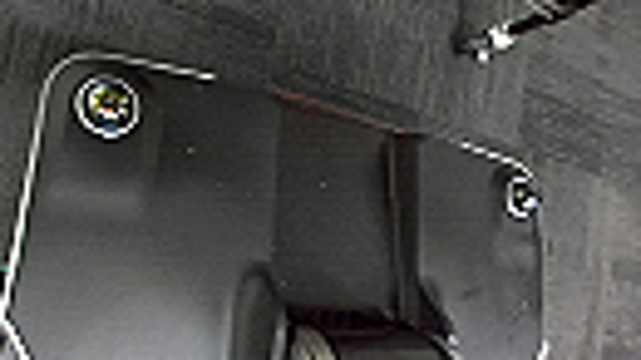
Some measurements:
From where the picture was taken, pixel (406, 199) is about 22.8 inches away.
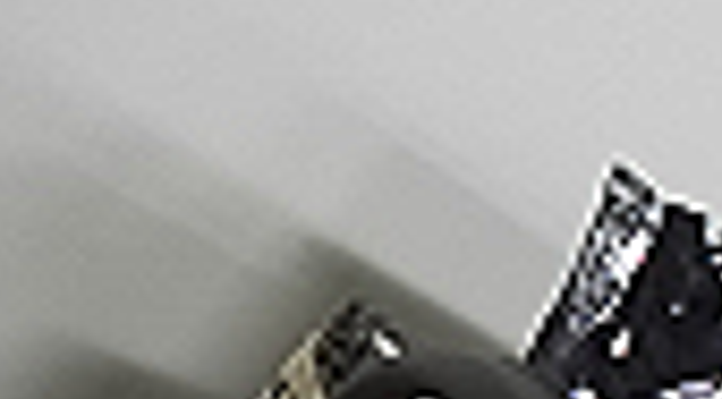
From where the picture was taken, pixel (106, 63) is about 13.2 inches away.
